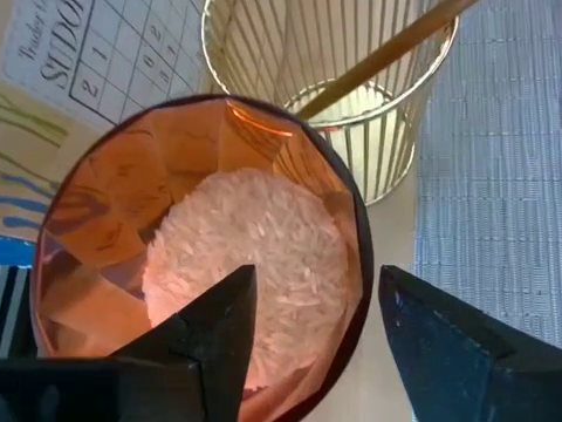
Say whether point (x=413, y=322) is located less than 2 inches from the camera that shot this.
No
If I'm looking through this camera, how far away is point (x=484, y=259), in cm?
Approx. 18.1 centimetres
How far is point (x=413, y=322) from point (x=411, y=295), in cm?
Approx. 0.6 centimetres
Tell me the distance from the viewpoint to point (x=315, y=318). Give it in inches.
Approx. 4.5 inches
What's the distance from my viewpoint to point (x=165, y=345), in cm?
Approx. 6.1 centimetres
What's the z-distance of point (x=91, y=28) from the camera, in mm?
Approx. 133 millimetres
